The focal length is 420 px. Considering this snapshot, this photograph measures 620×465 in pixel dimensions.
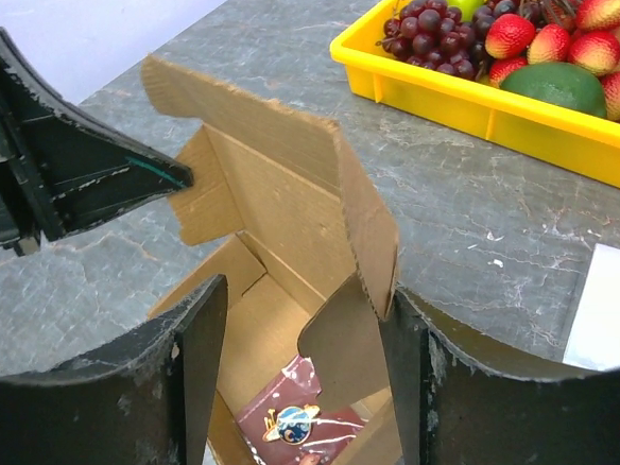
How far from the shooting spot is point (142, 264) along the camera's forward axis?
39.5cm

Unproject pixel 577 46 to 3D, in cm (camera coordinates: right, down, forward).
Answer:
(22.7, -15.8, 35.1)

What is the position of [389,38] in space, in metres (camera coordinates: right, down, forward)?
(0.088, -0.215, 0.461)

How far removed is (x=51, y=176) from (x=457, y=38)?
37.7 centimetres

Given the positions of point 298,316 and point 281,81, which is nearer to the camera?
point 298,316

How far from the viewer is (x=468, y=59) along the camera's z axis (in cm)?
42.0

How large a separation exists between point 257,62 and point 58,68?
1.034ft

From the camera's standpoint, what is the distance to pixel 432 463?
87 millimetres

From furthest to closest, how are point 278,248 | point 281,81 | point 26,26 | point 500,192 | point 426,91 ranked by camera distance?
point 26,26 > point 281,81 > point 426,91 > point 500,192 > point 278,248

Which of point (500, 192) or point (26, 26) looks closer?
point (500, 192)

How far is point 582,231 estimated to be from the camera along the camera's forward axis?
12.58 inches

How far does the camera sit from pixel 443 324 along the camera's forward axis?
9.8cm

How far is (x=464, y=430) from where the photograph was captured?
0.07 metres

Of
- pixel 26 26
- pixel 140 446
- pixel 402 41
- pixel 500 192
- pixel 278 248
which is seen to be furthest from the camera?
pixel 26 26

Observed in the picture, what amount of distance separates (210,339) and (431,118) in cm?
36.7

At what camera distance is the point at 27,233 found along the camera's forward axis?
201mm

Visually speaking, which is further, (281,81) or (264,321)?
(281,81)

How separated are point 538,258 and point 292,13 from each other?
515 millimetres

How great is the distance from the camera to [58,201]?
219 millimetres

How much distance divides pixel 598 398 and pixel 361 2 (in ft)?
2.18

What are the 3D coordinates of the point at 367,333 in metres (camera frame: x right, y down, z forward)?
(0.022, 0.039, 0.159)

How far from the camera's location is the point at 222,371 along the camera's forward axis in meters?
0.30

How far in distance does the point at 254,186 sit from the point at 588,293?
214mm
